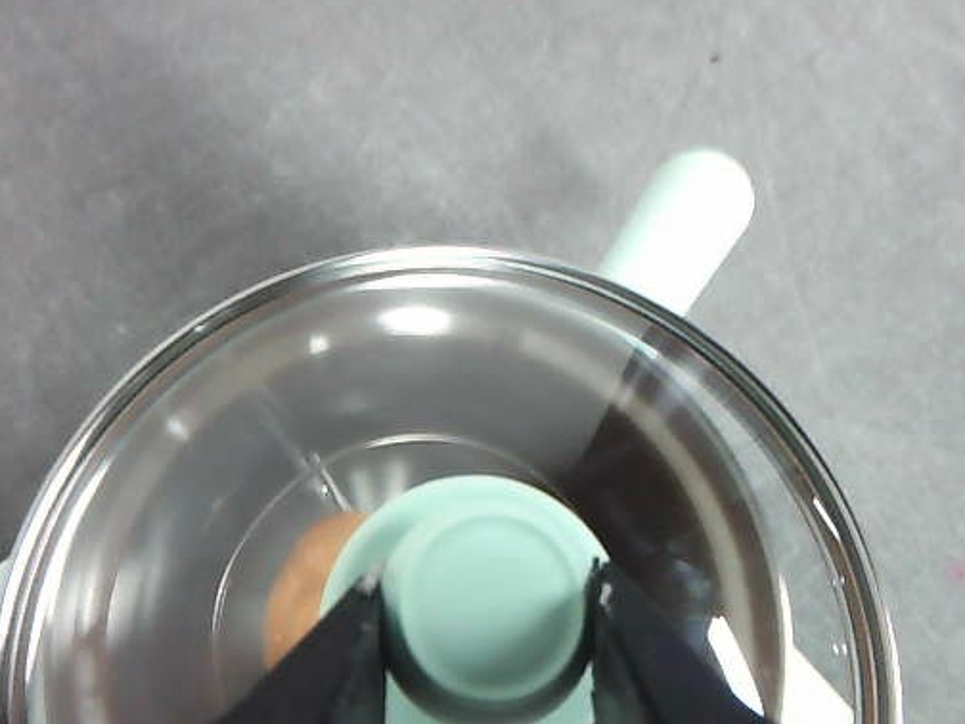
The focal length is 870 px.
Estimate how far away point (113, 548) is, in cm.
16.0
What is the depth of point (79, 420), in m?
0.332
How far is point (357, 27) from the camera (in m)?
0.406
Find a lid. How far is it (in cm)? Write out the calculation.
Location: (194, 521)
Opposite edges: (15, 553), (847, 514)
Apparent size = sqrt((847 - 15)**2 + (553 - 514)**2) = 833 px
Real size ~ 15.2 cm
Depth = focal length * real size / apparent size = 870 * 15.2 / 833 = 15.9 cm
